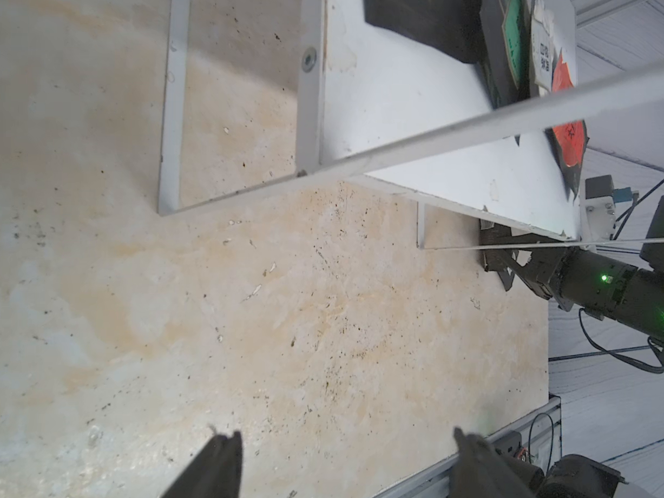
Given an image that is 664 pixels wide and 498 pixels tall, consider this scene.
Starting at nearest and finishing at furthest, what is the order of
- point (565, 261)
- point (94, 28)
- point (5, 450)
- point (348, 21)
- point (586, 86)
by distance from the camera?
point (586, 86), point (348, 21), point (5, 450), point (94, 28), point (565, 261)

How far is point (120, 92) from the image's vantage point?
22.4 cm

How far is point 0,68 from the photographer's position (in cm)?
18.7

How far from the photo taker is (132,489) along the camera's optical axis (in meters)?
0.225

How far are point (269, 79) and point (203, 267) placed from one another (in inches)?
5.99

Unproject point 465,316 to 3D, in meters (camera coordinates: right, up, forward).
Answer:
(0.183, -0.086, 0.496)

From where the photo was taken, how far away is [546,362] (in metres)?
0.694

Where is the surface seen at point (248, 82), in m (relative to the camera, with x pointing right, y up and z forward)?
(-0.065, 0.122, 0.281)

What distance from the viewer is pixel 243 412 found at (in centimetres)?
27.5

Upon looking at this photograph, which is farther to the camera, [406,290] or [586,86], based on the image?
[406,290]

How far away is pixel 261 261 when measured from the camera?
0.287m

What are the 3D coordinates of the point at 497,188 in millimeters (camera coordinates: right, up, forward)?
(95, 33, 206)

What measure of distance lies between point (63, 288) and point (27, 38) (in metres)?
0.128

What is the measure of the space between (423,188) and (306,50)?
71 millimetres

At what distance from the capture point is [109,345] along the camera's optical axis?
21.9cm

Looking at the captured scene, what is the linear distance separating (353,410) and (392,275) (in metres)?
0.133

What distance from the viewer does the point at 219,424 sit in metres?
0.263

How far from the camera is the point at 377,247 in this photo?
379mm

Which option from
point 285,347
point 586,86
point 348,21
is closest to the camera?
point 586,86

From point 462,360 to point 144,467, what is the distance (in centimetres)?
39.0

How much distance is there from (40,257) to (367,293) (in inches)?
10.23

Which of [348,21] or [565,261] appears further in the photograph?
[565,261]

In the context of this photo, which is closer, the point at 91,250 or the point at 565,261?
the point at 91,250
